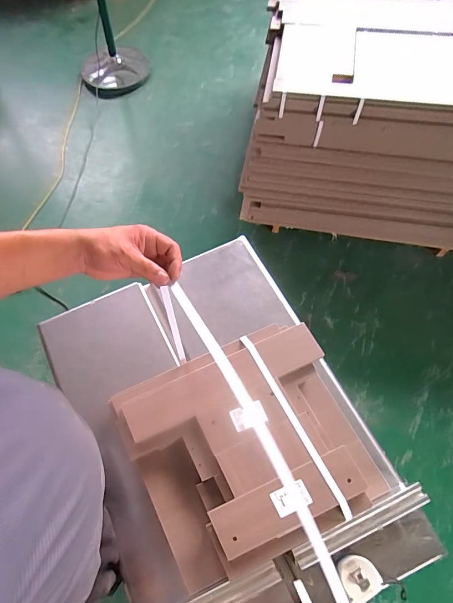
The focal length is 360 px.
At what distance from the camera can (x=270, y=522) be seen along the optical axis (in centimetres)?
55.5

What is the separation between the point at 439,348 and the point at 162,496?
1.718 metres

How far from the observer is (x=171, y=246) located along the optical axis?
1.565 ft

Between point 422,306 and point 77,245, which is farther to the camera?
point 422,306

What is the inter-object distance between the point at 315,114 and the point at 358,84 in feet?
1.682

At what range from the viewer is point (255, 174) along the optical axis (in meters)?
1.765

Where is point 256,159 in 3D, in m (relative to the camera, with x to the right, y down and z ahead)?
(0.117, -0.592, 1.697)

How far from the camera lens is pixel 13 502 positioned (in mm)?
235

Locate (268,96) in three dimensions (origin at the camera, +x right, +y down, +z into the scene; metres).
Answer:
(0.142, -0.752, 1.537)

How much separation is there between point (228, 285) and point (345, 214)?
1.261m

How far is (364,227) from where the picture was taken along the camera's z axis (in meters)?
2.009

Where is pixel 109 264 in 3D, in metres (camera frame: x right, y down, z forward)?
(-0.150, -0.043, 0.453)

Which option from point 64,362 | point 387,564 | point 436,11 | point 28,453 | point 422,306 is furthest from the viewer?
point 422,306

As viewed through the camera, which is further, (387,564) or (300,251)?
(300,251)

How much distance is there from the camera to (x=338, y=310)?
1.924 metres

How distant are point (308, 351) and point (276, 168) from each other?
3.949 feet

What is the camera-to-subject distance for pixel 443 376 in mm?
1757

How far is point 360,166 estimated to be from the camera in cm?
169.1

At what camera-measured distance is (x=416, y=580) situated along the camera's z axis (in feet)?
4.430

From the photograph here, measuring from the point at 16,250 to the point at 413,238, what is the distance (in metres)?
2.037

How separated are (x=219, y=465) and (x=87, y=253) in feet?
1.382

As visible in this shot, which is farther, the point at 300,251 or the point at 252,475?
the point at 300,251

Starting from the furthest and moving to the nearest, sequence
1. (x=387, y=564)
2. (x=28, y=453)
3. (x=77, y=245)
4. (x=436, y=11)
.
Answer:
(x=436, y=11), (x=387, y=564), (x=77, y=245), (x=28, y=453)
